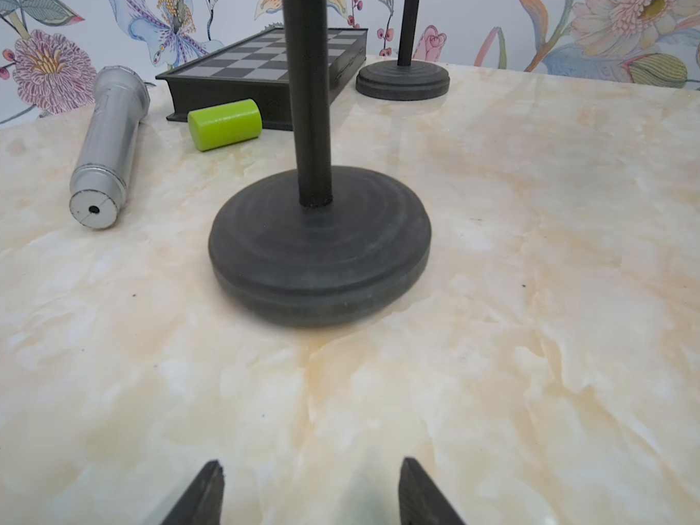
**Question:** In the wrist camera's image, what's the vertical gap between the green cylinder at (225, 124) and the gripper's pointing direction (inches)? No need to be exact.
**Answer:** 3 inches up

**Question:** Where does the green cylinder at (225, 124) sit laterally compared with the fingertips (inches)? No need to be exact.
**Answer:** 3 inches to the left

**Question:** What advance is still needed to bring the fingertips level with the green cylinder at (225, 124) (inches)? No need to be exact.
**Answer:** roughly 10 inches

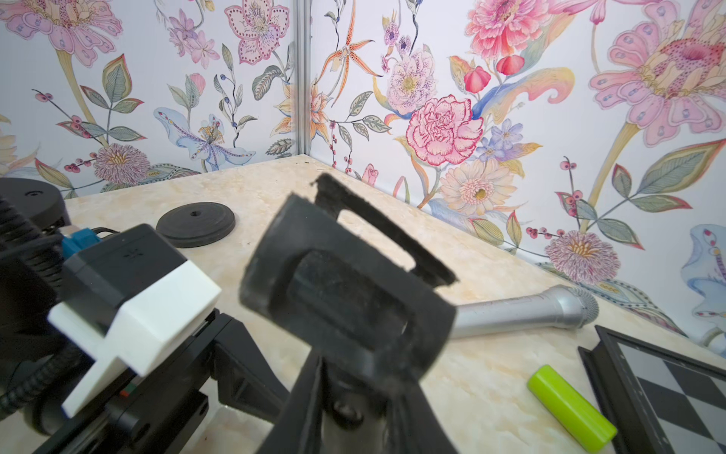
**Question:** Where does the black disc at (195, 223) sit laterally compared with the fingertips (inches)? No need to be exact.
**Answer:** 10 inches to the left

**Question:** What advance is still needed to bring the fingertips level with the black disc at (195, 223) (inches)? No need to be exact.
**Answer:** roughly 12 inches

